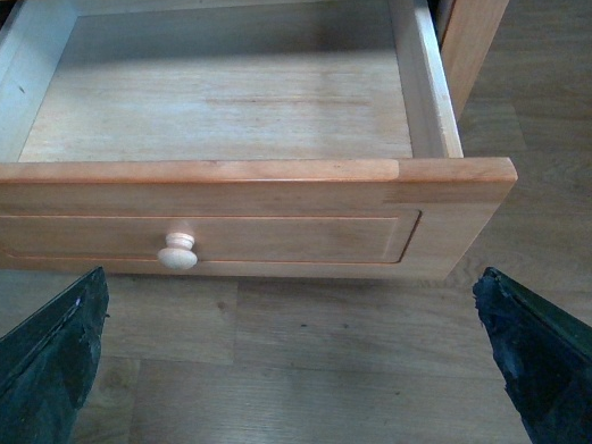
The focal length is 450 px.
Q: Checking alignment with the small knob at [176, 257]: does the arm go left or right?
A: left
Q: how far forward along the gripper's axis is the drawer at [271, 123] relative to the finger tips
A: 28.7 cm
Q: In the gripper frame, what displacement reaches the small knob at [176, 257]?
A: left: 5.2 cm, then down: 11.2 cm, then forward: 14.0 cm
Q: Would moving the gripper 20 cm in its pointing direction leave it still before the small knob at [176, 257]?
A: nope
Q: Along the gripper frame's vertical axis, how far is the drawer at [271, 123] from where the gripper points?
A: down: 8.6 cm
